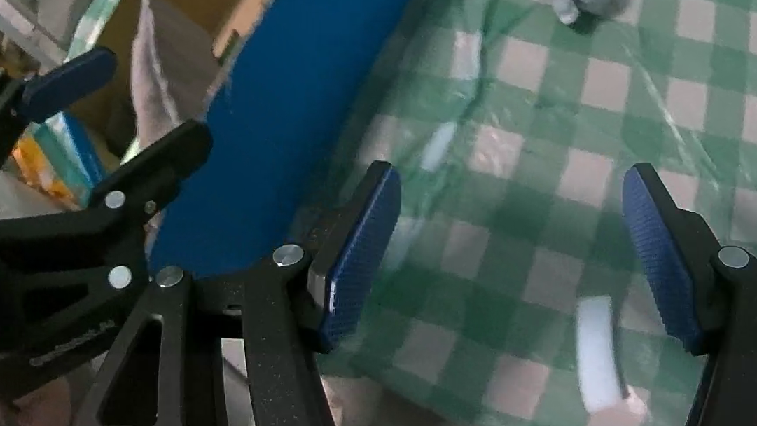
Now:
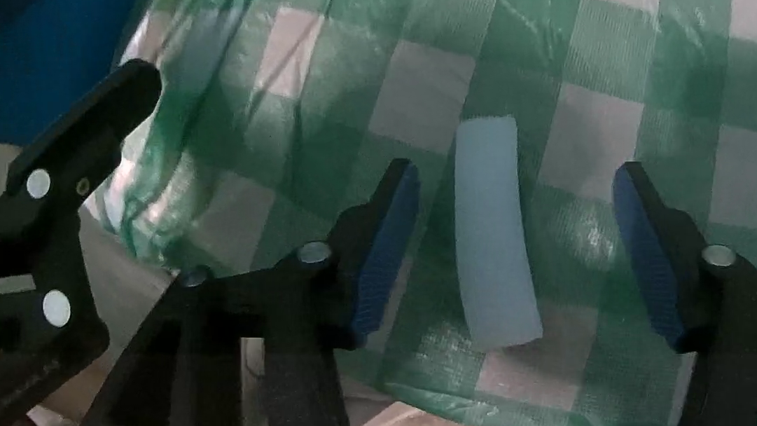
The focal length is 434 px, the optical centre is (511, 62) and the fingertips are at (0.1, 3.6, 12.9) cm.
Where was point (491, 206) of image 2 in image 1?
[595, 336]
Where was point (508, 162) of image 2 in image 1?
[608, 319]
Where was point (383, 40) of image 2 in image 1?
[527, 245]
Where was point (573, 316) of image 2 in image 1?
[638, 393]
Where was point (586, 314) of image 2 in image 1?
[645, 392]
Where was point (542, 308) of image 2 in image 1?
[621, 386]
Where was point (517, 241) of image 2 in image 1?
[612, 356]
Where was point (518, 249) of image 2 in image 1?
[612, 360]
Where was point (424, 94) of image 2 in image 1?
[554, 280]
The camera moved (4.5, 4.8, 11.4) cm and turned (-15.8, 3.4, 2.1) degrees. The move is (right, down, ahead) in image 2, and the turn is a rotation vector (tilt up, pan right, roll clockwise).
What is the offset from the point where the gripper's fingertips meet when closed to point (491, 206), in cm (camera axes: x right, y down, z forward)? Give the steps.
Match in image 1: (595, 336)
Lens distortion: too large to triangulate
Estimated depth ≈ 11.9 cm
Right of the camera ≈ -0.6 cm
Down from the camera ≈ 4.1 cm
From the fingertips = (right, down, depth) − fingertips = (-0.6, 4.1, 11.9) − (0.1, 3.6, 12.9) = (-0.7, 0.5, -1.0) cm
Between the fingers? yes
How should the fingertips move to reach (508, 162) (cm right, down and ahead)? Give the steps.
Match in image 1: (608, 319)
Lens distortion: too large to triangulate
Estimated depth ≈ 12.5 cm
Right of the camera = (x − centre x) × depth / focal length = (508 − 511) × 12.5 / 434 = -0.1 cm
Down from the camera = (y − centre y) × depth / focal length = (162 − 62) × 12.5 / 434 = 2.9 cm
From the fingertips = (right, down, depth) − fingertips = (-0.1, 2.9, 12.5) − (0.1, 3.6, 12.9) = (-0.2, -0.7, -0.4) cm
Between the fingers? yes
